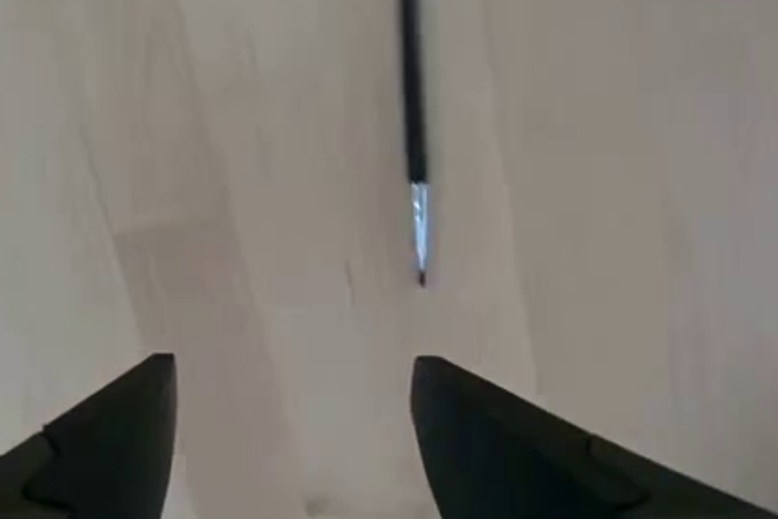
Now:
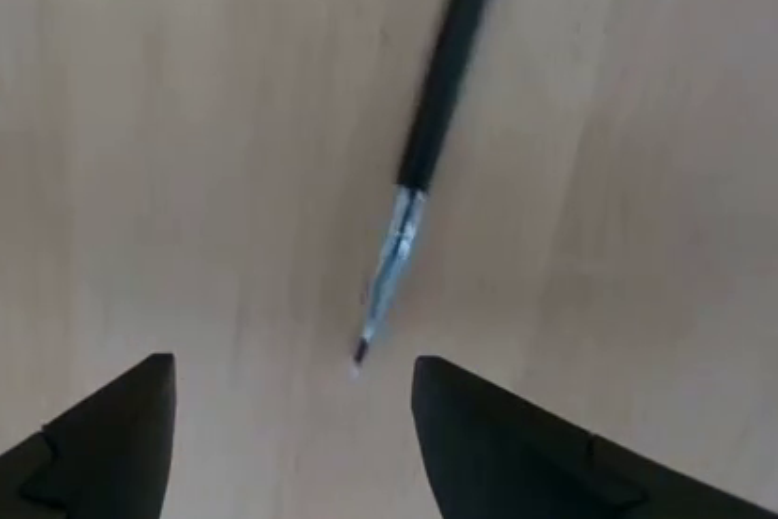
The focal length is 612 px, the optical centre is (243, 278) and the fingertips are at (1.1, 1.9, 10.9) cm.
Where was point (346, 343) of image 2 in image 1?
[411, 275]
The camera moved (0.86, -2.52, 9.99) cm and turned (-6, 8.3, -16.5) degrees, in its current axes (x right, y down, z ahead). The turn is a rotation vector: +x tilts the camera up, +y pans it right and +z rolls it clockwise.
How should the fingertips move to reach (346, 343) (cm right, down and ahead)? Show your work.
Match in image 1: (411, 275)
Lens distortion: small
Corrected for the turn = (411, 275) rotated by (6, -8.3, 16.5) degrees = (323, 247)
Disparity in y = 247 - 343 = -96 px
Pixels from centre = 247 - 278 = -31 px
Depth = (focal length * move down - pixels from centre * move ahead) / disparity = (612 * (-2.52) - (-31) * 9.99) / (-96) = (-1542.24 - (-309.69)) / (-96) = -1232.55 / (-96) = 12.8 cm
Right of the camera = (x - centre x) * depth / focal length = (346 - 243) * 12.8 / 612 = 2.2 cm
Down from the camera = (y - centre y) * depth / focal length = (343 - 278) * 12.8 / 612 = 1.4 cm
Offset = (right, down, depth) - fingertips = (2.2, 1.4, 12.8) - (1.1, 1.9, 10.9) = (1.1, -0.5, 1.9) cm
Between the fingers? no
